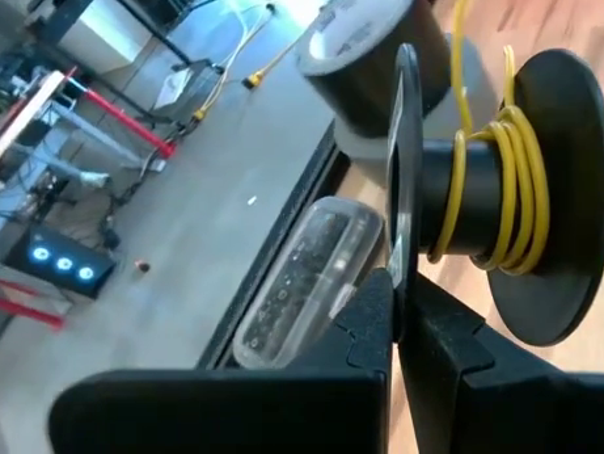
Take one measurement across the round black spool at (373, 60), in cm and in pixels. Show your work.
True size ≈ 9.7 cm
Opposite edges: (327, 101), (430, 12)
Size in pixels = √((430 - 327)² + (101 - 12)²) = 136 px
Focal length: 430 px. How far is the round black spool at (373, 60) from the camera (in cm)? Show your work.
Distance from the camera = focal length · true size / size in pixels = 430 · 9.7 / 136 = 30.7 cm
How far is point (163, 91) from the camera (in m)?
3.223
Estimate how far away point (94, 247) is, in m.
2.638
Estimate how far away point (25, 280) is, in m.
2.367
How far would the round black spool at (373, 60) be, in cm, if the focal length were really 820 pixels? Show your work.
Distance from the camera = focal length · true size / size in pixels = 820 · 9.7 / 136 = 58.5 cm
